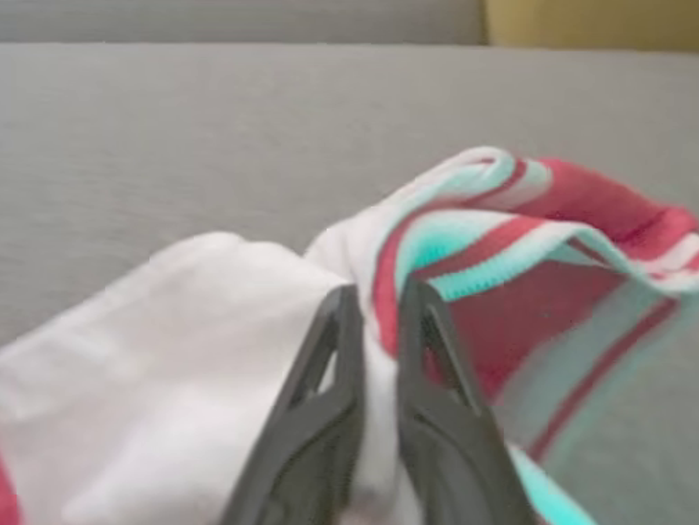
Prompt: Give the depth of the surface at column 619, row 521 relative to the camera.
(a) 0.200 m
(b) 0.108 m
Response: (a)

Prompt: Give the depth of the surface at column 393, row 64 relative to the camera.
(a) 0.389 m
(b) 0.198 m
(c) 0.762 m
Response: (a)

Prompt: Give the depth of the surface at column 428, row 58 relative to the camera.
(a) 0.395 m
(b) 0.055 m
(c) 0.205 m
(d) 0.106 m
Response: (a)

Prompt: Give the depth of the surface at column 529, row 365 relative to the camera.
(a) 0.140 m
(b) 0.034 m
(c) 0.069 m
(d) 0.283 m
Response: (a)

